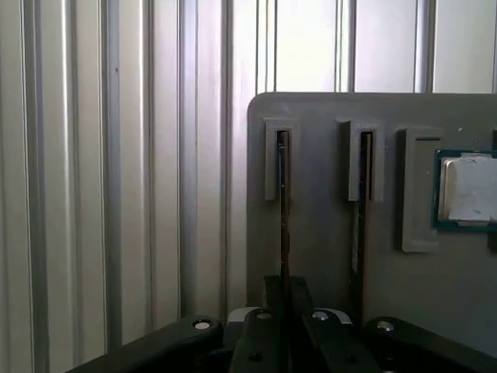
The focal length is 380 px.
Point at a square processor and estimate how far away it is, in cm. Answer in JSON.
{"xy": [473, 181], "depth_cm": 17.0}
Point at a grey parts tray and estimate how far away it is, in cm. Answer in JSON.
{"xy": [484, 289], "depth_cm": 18.5}
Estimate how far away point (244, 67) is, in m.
0.188
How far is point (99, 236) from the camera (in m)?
0.196
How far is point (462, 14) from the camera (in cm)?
18.4
